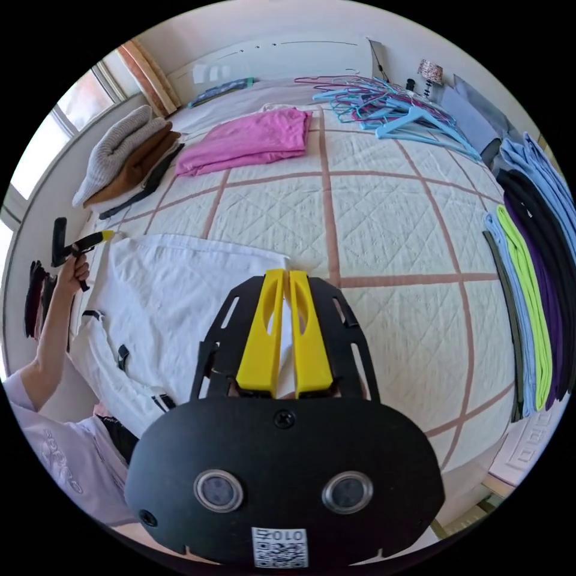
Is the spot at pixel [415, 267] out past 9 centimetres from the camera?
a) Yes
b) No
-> a
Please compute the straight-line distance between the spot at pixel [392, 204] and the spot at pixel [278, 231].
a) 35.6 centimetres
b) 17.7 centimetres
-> b
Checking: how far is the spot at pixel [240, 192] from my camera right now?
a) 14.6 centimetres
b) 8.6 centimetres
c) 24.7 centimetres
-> c
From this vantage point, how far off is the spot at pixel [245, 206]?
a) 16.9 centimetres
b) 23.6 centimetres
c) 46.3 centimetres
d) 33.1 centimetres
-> b
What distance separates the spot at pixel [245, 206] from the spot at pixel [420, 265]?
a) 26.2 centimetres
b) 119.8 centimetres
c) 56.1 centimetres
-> a
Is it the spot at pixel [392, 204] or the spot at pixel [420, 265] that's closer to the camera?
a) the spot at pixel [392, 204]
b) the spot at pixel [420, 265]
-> b
